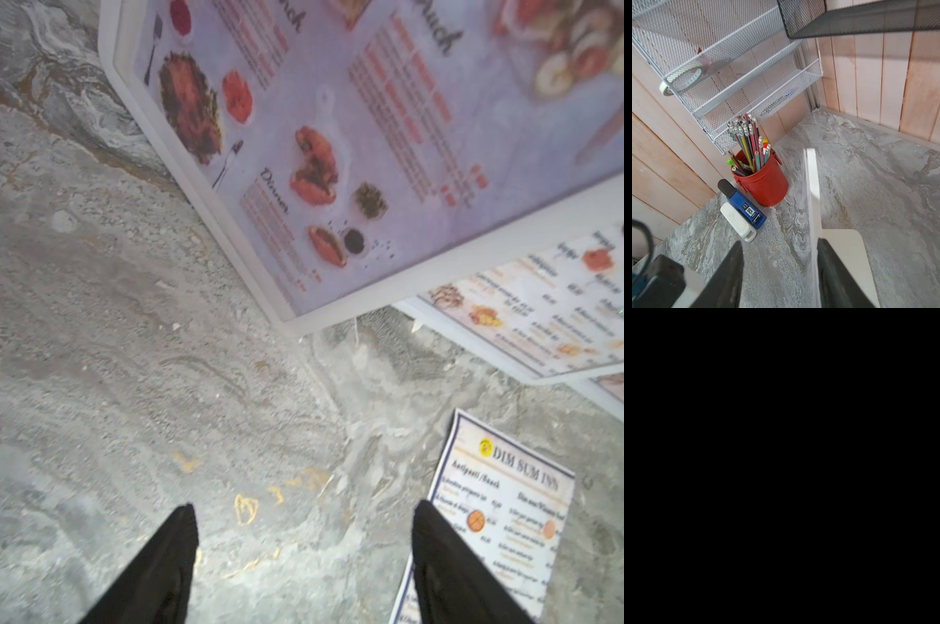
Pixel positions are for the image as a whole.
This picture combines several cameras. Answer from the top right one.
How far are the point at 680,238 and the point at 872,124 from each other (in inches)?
23.12

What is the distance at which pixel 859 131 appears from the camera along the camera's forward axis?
46.5cm

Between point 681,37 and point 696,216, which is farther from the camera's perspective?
point 696,216

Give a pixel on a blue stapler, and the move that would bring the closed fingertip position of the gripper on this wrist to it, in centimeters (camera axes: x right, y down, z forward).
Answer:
(742,208), offset (-10.1, 6.5, 29.4)

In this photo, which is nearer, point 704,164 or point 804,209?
point 804,209

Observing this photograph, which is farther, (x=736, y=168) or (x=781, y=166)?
(x=781, y=166)

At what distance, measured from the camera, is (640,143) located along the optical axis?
0.410 meters

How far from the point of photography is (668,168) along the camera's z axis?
0.465 meters

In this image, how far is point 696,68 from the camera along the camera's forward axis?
1.102 ft

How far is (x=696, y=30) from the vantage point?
37.8cm

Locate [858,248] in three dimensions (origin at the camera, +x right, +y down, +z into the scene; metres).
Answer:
(0.121, 0.146, 0.289)

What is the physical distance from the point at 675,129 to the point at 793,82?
329mm

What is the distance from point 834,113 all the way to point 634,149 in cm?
55.3

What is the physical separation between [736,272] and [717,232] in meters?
0.389

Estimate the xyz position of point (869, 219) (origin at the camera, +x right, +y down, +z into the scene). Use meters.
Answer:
(0.153, 0.113, 0.320)

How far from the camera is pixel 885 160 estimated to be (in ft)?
1.260

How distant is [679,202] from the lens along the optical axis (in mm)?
513

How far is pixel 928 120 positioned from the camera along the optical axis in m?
0.388
